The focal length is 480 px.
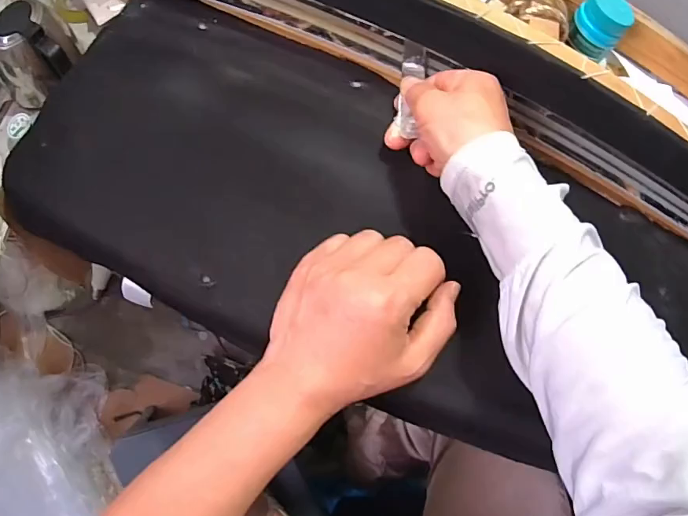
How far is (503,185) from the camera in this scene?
0.254 m

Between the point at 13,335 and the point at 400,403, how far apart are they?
90.7 centimetres

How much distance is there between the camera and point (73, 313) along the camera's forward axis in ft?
2.972

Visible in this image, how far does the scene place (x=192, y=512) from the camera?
224mm

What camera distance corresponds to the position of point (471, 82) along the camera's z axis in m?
0.285

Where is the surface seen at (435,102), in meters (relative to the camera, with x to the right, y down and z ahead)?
(0.056, -0.094, 0.280)

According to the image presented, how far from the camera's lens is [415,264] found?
26.9cm

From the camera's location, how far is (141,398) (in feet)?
3.046

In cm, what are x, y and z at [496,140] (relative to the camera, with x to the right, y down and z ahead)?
(8.8, -6.7, 26.4)

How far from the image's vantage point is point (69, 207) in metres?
0.307

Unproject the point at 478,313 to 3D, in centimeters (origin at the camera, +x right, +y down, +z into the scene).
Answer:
(9.2, 3.9, 32.3)

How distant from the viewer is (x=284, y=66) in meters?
0.357

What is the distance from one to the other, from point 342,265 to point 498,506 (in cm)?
38.7

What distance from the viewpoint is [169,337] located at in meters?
0.972
